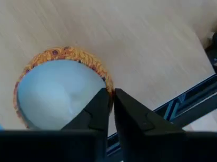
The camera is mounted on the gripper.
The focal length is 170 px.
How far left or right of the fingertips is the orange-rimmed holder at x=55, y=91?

About 40mm to the left.

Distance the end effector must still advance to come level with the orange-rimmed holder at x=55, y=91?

13mm.

